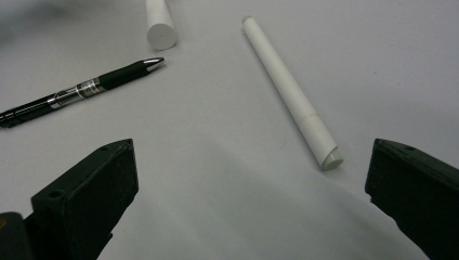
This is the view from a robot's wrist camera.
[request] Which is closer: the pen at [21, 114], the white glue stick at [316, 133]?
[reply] The white glue stick.
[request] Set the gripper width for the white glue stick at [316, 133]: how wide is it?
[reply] Around 1.2 centimeters.
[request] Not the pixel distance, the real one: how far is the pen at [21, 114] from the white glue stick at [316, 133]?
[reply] Around 21.9 centimeters.
